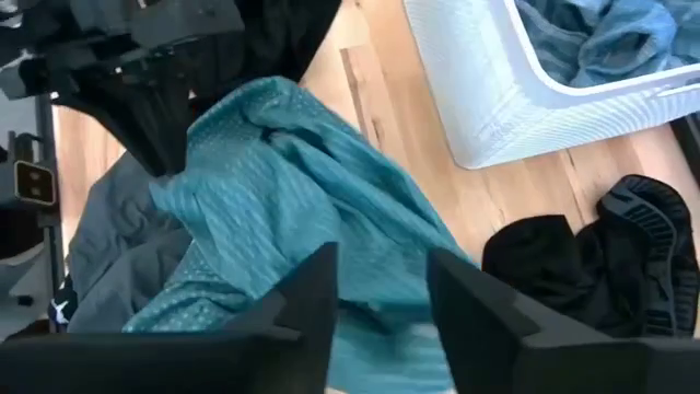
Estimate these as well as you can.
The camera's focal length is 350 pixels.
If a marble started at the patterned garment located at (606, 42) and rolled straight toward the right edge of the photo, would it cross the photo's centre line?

No.

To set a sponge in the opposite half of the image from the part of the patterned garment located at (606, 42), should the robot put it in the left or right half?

Left.

